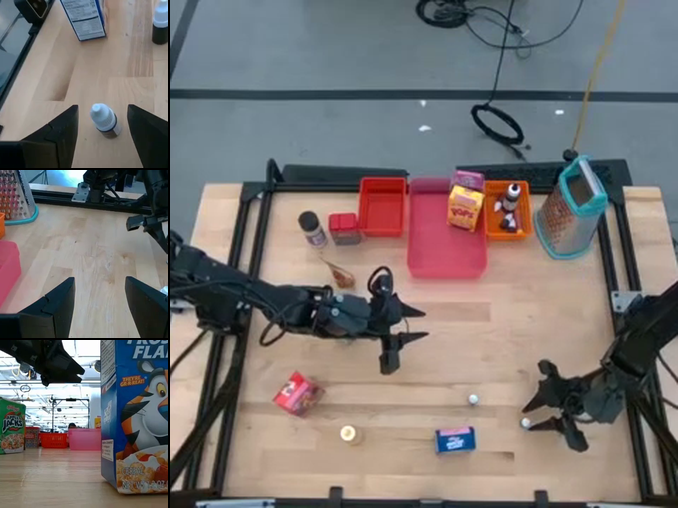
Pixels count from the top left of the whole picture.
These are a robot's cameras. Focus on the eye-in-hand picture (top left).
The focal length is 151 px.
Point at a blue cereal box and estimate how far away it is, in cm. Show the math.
Pixel: (83, 17)
Endpoints: (69, 20), (102, 15)
Size in the image = √((102 − 69)² + (20 − 15)²) = 33 px
True size ≈ 4.0 cm
Distance from the camera = focal length × true size / size in the image = 151 × 4.0 / 33 = 18.3 cm
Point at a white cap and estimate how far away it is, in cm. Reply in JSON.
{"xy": [104, 122], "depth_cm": 11.0}
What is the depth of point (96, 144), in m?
0.14
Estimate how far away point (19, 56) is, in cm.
25.0
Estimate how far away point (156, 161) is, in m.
0.07
